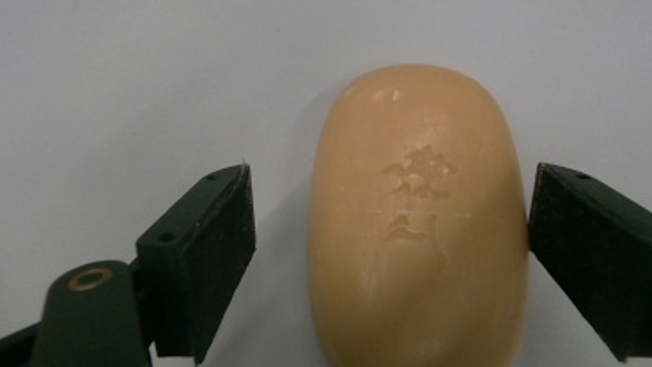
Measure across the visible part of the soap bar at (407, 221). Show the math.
True span ≈ 5.3 cm
Edges: (310, 221), (525, 221)
Span in pixels = 525 - 310 = 215 px
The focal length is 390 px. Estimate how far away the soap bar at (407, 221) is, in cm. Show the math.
Depth = focal length · true span / span in pixels = 390 · 5.3 / 215 = 9.6 cm
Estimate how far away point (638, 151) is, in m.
0.126
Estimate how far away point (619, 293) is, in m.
0.069
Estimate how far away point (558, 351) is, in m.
0.110
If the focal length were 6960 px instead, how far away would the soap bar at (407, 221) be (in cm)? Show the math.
Depth = focal length · true span / span in pixels = 6960 · 5.3 / 215 = 171.6 cm
